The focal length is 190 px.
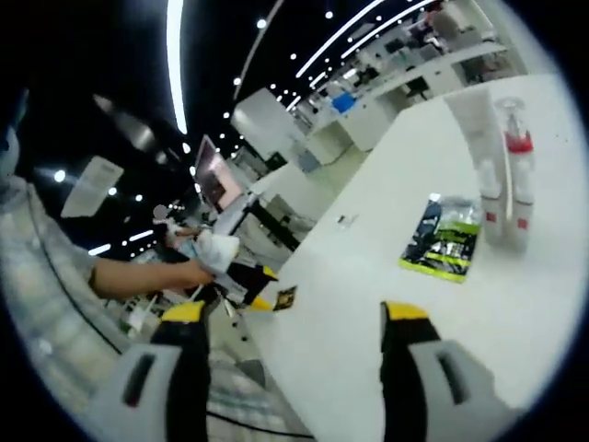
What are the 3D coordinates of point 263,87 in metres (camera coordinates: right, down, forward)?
(-0.810, -3.382, 4.076)

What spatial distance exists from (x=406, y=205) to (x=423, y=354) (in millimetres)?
354

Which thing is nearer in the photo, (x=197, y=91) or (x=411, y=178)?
(x=411, y=178)

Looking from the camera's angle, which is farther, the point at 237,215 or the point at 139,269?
the point at 237,215

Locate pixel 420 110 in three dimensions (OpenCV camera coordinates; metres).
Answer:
(0.566, -0.492, 0.634)

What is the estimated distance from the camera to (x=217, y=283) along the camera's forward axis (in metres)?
0.35

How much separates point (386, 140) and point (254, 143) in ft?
14.47

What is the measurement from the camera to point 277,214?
2183mm

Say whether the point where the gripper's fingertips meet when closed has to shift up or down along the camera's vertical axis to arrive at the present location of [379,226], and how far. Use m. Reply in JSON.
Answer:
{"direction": "up", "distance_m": 0.042}

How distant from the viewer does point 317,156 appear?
11.871 feet

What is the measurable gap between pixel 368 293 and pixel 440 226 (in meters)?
0.16

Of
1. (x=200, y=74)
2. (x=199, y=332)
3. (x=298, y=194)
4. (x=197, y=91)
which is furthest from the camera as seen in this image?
(x=197, y=91)

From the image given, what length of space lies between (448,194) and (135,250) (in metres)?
6.60

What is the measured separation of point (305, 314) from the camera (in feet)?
1.09

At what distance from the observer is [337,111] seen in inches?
103.88

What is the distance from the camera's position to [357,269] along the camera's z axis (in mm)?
329

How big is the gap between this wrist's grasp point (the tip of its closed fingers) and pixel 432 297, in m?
0.18

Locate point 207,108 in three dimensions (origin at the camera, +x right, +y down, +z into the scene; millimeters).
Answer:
(-1940, -2465, 3433)

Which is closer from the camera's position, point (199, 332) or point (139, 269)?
point (199, 332)

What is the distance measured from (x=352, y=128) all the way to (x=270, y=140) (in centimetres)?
223.8

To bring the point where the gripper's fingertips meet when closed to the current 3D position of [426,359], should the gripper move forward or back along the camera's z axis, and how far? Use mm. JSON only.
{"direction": "back", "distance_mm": 81}

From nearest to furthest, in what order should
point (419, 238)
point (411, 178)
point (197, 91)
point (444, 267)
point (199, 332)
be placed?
1. point (199, 332)
2. point (444, 267)
3. point (419, 238)
4. point (411, 178)
5. point (197, 91)

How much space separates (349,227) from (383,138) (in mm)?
508

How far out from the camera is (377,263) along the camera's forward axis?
0.30m

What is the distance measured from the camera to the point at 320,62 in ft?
13.92

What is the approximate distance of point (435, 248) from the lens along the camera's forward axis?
228mm

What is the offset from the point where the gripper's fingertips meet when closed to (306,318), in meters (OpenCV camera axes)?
(0.010, 0.127, 0.195)
